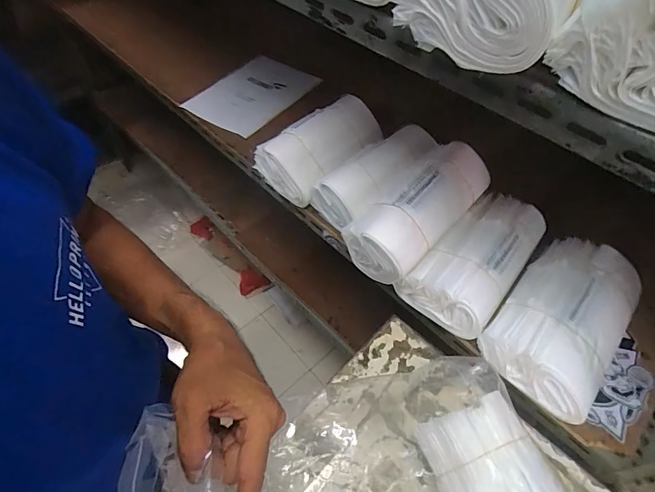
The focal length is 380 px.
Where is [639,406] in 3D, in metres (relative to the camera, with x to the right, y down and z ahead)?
(0.452, 0.232, 0.557)

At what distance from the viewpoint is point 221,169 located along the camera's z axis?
3.999 ft

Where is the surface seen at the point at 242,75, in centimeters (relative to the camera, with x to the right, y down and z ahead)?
(-22.0, -44.3, 99.7)

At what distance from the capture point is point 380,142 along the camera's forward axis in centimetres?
79.5

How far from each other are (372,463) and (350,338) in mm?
488

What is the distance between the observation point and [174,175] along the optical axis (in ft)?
4.287

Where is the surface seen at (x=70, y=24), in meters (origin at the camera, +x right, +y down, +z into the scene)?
(-0.773, -0.666, 1.155)

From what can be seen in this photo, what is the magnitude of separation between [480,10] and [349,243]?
0.395 m

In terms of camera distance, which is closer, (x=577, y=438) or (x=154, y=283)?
(x=154, y=283)

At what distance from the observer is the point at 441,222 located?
60.3cm

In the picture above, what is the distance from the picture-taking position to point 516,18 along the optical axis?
0.307 metres

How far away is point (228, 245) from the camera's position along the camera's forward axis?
1.565 metres

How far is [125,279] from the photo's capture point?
366 millimetres

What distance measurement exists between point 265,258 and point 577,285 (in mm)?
828

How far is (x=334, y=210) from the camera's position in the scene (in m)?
0.692

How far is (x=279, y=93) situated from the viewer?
98.7 cm

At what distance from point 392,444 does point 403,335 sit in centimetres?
17.1

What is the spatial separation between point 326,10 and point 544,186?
58.9 cm

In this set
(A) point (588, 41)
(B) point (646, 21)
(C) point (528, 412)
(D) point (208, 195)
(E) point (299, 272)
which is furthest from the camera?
(D) point (208, 195)

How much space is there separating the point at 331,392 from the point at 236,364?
0.328 m

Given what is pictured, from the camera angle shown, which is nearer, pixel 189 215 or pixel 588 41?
pixel 588 41

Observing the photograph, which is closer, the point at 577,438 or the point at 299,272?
the point at 577,438

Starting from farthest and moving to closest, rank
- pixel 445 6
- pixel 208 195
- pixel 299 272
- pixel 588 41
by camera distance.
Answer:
pixel 208 195 → pixel 299 272 → pixel 445 6 → pixel 588 41
